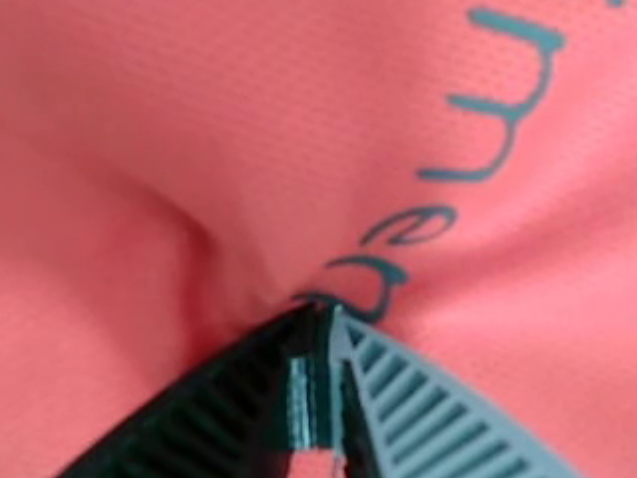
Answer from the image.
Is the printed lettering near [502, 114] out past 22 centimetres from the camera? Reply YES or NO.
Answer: NO
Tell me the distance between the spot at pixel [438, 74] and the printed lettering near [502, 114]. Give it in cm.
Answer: 1.0
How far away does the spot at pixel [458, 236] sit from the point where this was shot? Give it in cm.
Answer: 12.3
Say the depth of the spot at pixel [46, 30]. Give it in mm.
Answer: 109
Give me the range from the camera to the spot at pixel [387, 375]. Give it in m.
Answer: 0.107
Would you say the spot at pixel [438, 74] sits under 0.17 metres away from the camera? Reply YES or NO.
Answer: YES
